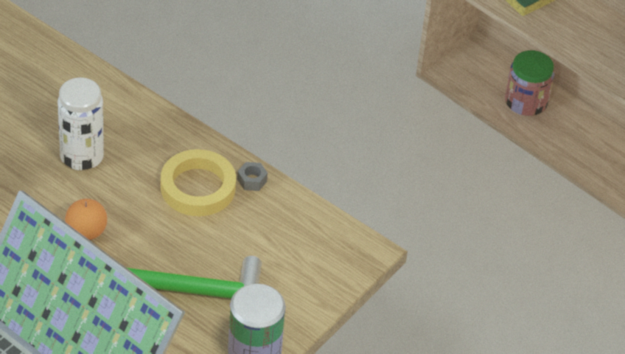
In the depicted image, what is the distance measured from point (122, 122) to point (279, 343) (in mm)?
505

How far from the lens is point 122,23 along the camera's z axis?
4262 millimetres

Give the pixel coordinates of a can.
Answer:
[256,321]

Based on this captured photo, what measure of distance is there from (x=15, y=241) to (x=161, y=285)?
0.723 feet

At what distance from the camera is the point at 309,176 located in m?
4.02

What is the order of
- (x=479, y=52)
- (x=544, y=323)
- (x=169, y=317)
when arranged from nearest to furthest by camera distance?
(x=169, y=317), (x=544, y=323), (x=479, y=52)

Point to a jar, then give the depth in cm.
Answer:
(80, 124), 299.4 cm

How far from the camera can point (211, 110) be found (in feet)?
13.50

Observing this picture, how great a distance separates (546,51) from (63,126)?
119.8 cm

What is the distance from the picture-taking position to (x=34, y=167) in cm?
307.4

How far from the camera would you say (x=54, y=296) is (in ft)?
9.20

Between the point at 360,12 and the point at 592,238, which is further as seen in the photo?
the point at 360,12

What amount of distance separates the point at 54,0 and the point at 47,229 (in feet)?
5.13

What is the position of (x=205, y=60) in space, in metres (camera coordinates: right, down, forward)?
(-0.215, -0.236, 4.207)

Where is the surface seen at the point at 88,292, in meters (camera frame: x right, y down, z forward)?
(-0.300, 0.154, 2.777)

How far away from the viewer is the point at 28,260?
2824 mm

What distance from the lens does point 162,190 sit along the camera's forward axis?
9.985 feet

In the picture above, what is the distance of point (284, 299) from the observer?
2.94 m

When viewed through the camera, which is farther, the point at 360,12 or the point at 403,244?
the point at 360,12
